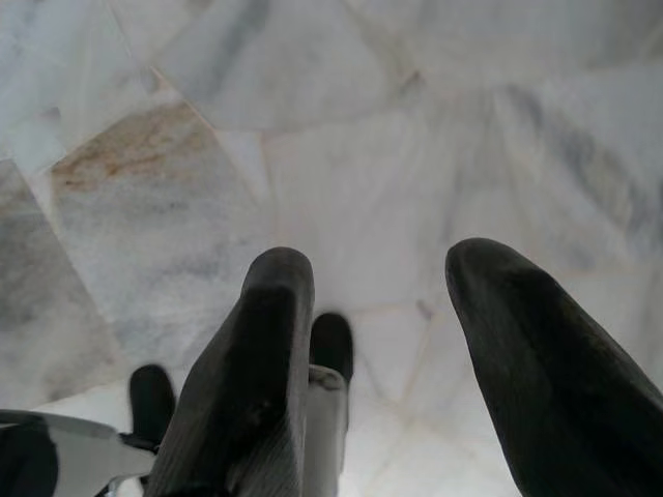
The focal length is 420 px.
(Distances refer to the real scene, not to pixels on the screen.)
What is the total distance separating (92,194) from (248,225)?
26.4 centimetres

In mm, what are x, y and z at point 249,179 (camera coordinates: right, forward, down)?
(-129, 666, -103)

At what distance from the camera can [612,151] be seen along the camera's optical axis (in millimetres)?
644

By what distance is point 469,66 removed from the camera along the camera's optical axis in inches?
26.21

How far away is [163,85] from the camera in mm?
689

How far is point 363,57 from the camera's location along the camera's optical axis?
0.674 metres

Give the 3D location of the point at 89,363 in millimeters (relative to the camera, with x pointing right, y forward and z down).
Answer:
(-380, 656, 189)

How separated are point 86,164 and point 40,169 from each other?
79mm

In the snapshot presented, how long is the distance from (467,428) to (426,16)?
2.136ft

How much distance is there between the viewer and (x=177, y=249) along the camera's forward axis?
66.4cm

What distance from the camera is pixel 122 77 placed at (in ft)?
2.281

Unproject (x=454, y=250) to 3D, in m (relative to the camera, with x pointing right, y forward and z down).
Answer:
(0.030, 0.102, 0.001)

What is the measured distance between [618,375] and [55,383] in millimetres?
789

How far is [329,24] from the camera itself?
681 mm

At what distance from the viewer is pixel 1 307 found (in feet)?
2.203

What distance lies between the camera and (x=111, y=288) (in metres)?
0.664

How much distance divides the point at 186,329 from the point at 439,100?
538 millimetres

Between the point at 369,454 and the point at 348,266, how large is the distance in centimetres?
28.4
